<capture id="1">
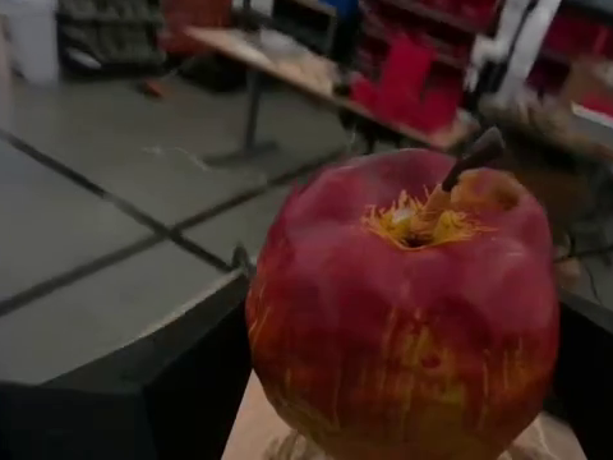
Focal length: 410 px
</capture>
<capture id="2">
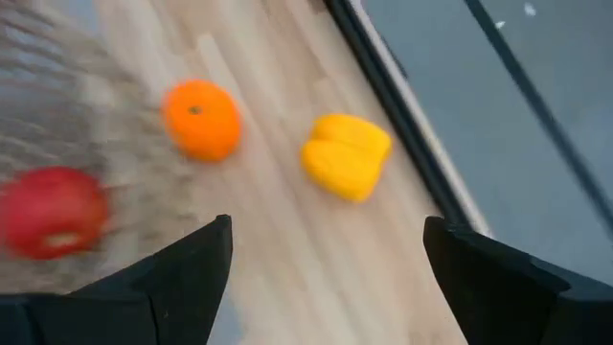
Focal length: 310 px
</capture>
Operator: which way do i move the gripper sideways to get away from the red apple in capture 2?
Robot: right
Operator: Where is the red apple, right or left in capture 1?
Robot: right
